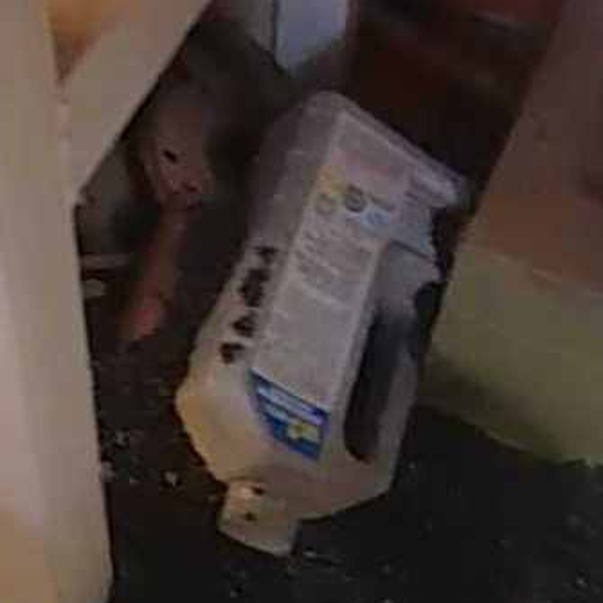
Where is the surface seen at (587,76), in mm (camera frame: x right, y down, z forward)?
(142, -111, 557)

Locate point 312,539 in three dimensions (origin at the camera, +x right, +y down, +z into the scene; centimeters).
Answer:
(0.5, 10.7, 50.6)

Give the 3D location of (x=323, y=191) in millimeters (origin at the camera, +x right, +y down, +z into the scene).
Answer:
(10, -51, 530)

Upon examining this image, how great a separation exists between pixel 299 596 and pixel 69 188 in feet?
0.825

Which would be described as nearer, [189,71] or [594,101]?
[594,101]

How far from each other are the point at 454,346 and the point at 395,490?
0.241 feet

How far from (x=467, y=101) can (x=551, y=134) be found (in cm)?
21.1

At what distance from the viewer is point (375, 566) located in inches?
19.94

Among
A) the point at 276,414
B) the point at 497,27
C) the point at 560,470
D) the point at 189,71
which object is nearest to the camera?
the point at 276,414

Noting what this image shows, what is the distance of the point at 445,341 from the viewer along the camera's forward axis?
1.738 ft

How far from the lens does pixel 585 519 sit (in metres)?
0.531

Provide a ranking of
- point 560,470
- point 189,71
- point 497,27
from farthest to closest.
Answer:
point 497,27 > point 189,71 > point 560,470

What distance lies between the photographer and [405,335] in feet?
1.788

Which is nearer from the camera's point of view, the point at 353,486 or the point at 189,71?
the point at 353,486

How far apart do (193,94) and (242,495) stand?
264mm

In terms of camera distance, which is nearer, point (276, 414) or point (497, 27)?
point (276, 414)

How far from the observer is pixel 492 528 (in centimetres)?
52.7

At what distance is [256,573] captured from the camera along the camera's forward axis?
1.616 feet

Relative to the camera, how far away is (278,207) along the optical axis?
1.707 feet

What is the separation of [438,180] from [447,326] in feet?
0.275

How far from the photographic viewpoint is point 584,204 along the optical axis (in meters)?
0.509

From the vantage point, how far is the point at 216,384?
1.600 feet

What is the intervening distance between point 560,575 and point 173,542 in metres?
0.178
